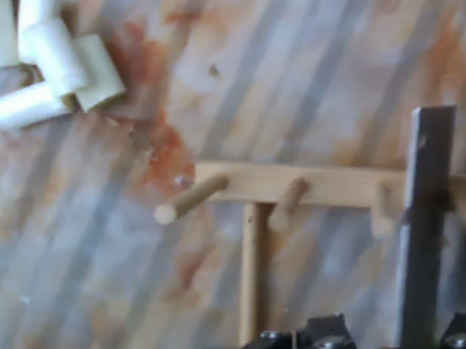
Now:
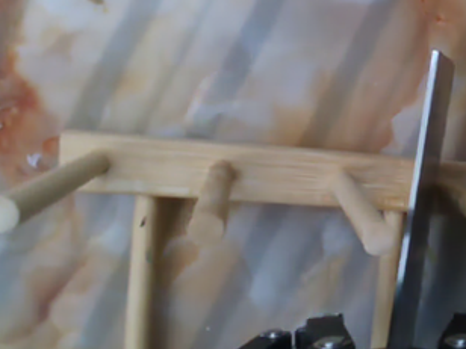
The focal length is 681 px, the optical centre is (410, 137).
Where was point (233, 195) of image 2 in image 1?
[305, 201]
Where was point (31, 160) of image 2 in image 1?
[177, 181]
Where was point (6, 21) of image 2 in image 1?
[160, 91]
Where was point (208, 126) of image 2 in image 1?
[290, 153]
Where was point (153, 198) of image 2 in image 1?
[255, 204]
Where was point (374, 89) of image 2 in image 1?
[403, 124]
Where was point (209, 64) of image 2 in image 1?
[288, 112]
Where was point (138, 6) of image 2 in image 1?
[241, 76]
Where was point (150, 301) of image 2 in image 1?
[255, 274]
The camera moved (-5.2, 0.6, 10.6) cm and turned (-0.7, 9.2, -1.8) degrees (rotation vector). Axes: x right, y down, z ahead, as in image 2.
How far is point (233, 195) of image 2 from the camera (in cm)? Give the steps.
Match in image 1: (305, 201)
Lens distortion: small
With the camera's turn undone = (305, 201) rotated by (0.7, -9.2, 1.8) degrees = (187, 190)
Shift in x = 187 − 233 = -46 px
Pixels from centre = 187 − 410 = -223 px
Depth = (focal length × move right − pixels from centre × move ahead) / shift = (681 × (-5.2) − (-223) × 10.6) / (-46) = (-3541.2 − (-2363.8)) / (-46) = -1177.4 / (-46) = 25.6 cm
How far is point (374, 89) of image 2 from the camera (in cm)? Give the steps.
Match in image 1: (403, 124)
Lens distortion: small
With the camera's turn undone = (403, 124) rotated by (0.7, -9.2, 1.8) degrees = (293, 113)
Shift in x = 293 − 374 = -81 px
Pixels from centre = 293 − 410 = -117 px
Depth = (focal length × move right − pixels from centre × move ahead) / shift = (681 × (-5.2) − (-117) × 10.6) / (-81) = (-3541.2 − (-1240.2)) / (-81) = -2301 / (-81) = 28.4 cm
